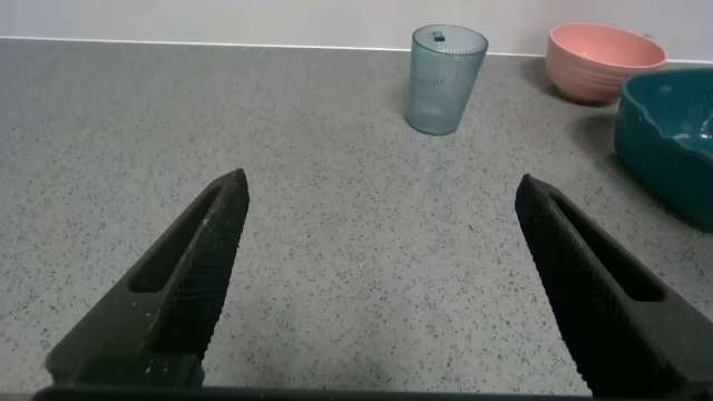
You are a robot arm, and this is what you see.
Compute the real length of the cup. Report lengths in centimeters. The maximum extent of the cup is roughly 14 cm.
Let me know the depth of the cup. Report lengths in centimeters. The depth of the cup is 39 cm.
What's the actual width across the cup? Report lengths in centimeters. The true width of the cup is 7 cm.
